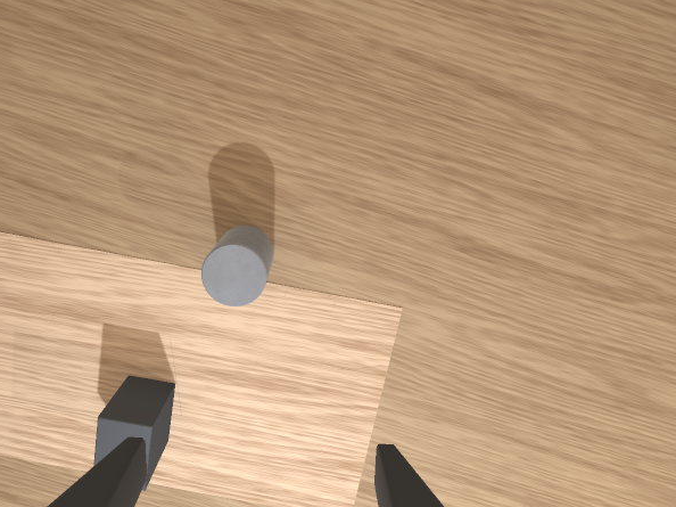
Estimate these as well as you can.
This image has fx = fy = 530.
Which is nearer to the fingers' tips: the cylinder at 238,267 or the box at 137,418?
1: the cylinder
2: the box

1

Which is nearer to the fingers' tips: the surface at 388,63 or the surface at 604,325?
1: the surface at 604,325
2: the surface at 388,63

2

tcp to the surface at 208,420 along the approach axis, how far
1: 32.8 centimetres
2: 19.8 centimetres

1

